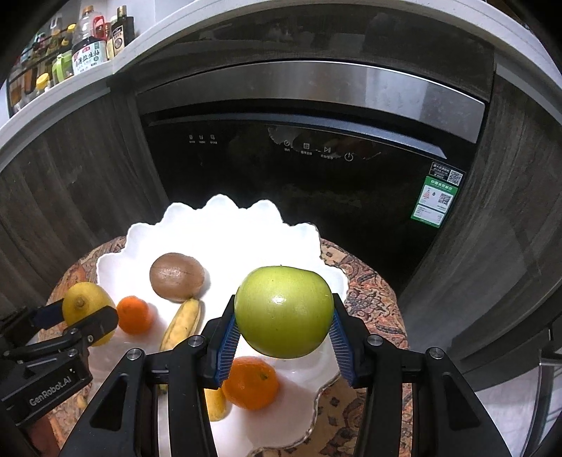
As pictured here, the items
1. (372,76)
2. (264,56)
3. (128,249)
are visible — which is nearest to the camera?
(372,76)

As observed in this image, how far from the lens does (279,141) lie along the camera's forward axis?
269 millimetres

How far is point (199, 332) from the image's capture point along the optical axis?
0.20 m

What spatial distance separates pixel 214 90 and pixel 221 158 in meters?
0.12

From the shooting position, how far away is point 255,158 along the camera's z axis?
0.31 m

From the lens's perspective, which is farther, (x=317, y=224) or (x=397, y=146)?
(x=317, y=224)

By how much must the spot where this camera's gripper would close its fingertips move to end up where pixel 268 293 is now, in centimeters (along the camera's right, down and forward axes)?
(-0.7, -1.5, -4.2)

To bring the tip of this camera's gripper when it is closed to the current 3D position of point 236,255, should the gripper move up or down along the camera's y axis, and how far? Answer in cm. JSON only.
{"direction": "up", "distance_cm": 2.2}

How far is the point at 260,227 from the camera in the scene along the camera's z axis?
0.789 ft

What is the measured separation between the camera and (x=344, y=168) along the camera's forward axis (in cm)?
25.5

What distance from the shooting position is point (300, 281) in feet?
0.30

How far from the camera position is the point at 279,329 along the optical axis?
8.4 cm

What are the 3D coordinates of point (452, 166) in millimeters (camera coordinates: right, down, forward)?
(189, -85, 176)

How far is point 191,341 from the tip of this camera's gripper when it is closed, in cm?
6.8

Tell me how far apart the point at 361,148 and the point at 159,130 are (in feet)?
1.28

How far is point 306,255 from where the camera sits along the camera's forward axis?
0.21 metres

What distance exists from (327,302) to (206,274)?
19.1cm

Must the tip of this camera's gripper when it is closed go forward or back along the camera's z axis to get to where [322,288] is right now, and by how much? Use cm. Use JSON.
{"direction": "back", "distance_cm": 3.7}

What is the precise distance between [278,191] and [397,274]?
24.4 centimetres

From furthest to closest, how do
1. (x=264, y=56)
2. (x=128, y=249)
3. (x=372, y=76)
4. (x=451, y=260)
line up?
1. (x=451, y=260)
2. (x=128, y=249)
3. (x=264, y=56)
4. (x=372, y=76)

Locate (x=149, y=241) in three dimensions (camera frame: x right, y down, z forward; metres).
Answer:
(-0.172, -0.001, 0.242)

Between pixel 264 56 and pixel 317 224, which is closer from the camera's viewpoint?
pixel 264 56

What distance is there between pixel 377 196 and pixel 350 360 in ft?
0.78

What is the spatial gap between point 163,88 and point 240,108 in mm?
176

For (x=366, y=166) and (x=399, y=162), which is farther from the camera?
(x=366, y=166)

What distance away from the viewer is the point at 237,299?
0.10 m

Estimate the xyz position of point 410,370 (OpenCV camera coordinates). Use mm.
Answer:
(48, 48, 60)
